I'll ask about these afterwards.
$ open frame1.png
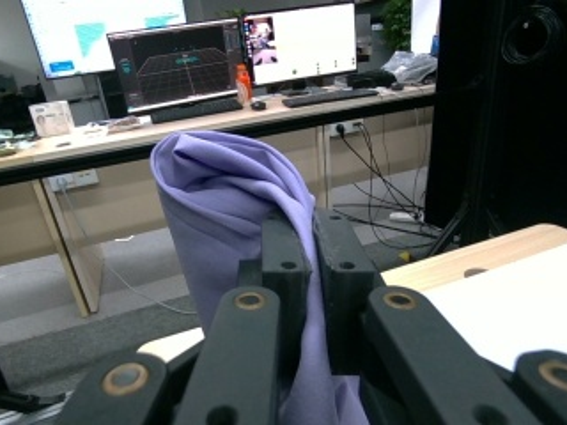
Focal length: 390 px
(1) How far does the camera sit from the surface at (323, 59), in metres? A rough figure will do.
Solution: 2.1 m
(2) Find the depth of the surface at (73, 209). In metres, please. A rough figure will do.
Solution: 1.5 m
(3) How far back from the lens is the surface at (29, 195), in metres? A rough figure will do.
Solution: 1.5 m
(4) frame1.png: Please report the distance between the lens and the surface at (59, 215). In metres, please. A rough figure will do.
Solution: 1.5 m
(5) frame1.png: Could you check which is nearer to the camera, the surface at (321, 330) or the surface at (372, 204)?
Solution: The surface at (321, 330)
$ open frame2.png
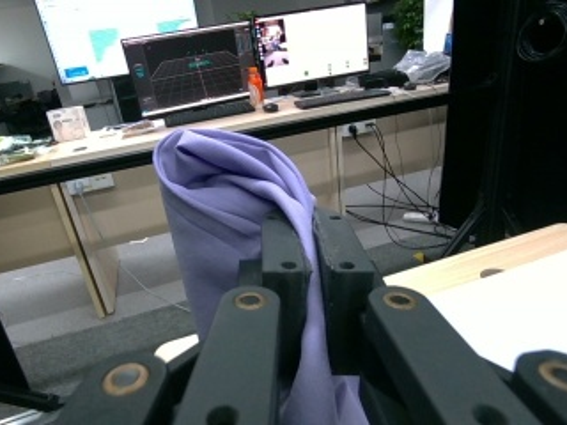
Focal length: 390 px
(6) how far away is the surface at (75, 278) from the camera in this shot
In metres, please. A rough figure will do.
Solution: 2.1 m
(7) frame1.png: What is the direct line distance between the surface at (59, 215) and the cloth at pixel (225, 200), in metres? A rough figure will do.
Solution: 1.6 m
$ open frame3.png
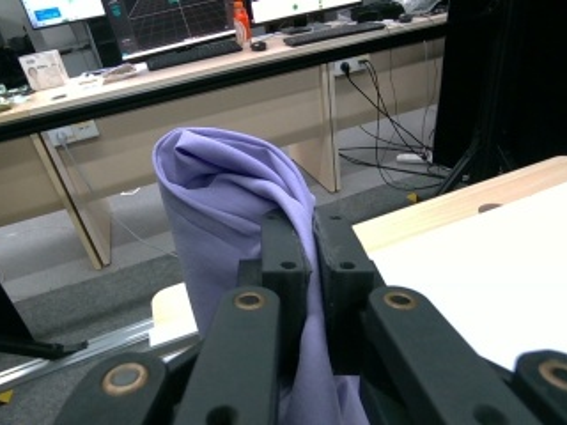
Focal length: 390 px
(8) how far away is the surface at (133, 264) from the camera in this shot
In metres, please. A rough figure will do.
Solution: 1.8 m
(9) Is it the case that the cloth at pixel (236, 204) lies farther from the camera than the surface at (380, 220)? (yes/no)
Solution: No
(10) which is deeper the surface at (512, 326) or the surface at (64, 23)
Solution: The surface at (64, 23)
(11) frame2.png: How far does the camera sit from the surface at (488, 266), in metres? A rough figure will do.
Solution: 0.7 m
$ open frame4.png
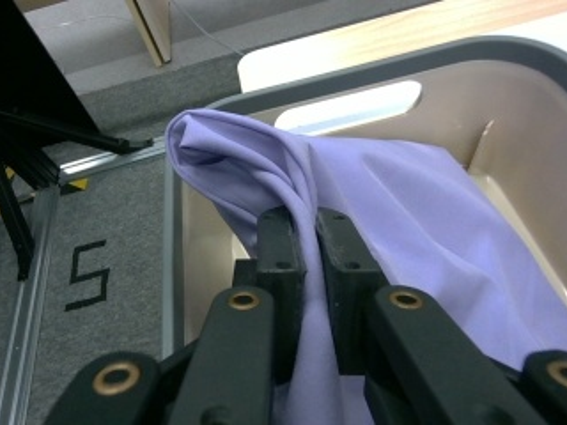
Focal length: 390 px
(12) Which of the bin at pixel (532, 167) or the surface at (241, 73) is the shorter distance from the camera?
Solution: The bin at pixel (532, 167)
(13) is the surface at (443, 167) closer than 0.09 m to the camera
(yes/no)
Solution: No
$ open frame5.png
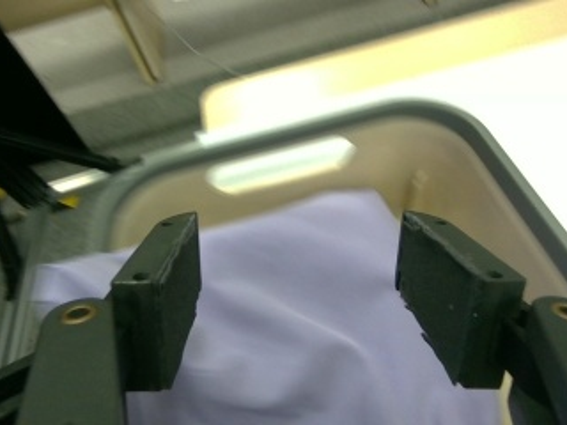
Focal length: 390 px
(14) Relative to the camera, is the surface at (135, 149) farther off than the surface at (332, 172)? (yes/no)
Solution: Yes
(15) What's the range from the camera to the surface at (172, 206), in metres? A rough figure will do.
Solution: 0.2 m
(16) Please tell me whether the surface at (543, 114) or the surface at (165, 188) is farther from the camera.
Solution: The surface at (543, 114)
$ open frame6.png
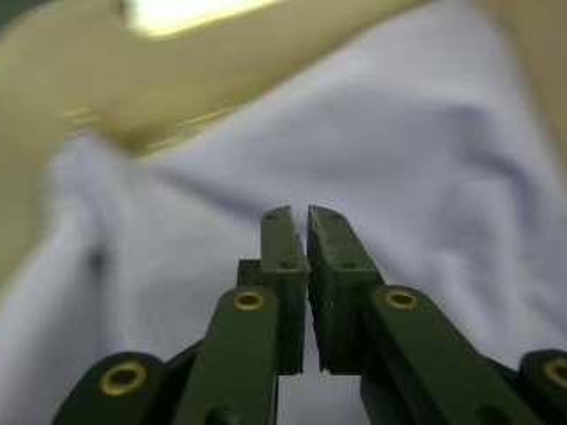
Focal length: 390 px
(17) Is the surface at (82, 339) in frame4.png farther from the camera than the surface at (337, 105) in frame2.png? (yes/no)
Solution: No
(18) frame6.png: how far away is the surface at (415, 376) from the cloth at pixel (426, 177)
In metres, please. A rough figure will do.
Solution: 0.1 m
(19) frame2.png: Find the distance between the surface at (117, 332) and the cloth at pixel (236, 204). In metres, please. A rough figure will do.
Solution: 1.7 m
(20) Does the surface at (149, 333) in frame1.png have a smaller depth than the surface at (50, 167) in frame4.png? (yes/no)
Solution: No
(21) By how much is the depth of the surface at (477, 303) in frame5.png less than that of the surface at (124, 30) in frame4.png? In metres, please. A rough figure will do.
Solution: 1.8 m
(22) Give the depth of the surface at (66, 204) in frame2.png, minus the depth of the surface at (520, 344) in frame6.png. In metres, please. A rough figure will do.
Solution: 1.4 m
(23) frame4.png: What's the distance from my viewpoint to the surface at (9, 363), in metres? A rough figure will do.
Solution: 0.9 m
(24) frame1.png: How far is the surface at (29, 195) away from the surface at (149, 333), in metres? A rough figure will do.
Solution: 0.7 m
